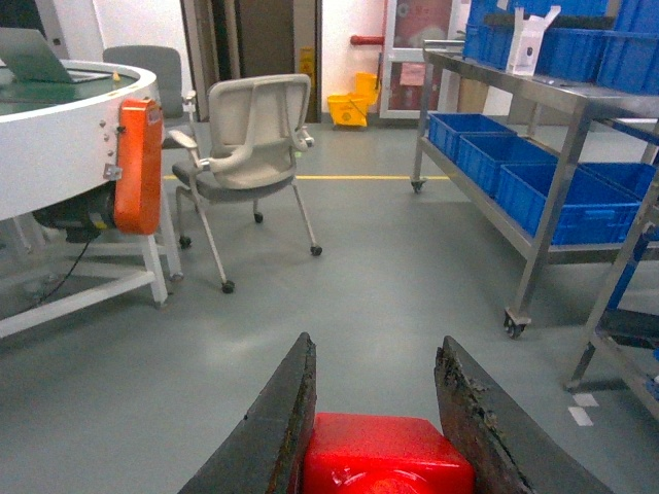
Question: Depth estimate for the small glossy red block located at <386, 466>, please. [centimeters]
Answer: 7.4 cm.

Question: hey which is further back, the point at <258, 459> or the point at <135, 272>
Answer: The point at <135, 272>.

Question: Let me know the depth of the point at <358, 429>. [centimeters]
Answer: 8.5 cm.

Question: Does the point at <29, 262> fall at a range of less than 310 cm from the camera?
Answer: Yes.

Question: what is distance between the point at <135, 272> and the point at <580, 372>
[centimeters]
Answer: 165.2 cm.

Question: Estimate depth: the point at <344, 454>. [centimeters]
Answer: 7.7 cm.

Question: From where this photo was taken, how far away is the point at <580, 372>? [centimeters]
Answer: 133.8 cm.

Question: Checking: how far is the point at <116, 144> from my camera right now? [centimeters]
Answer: 130.9 cm.

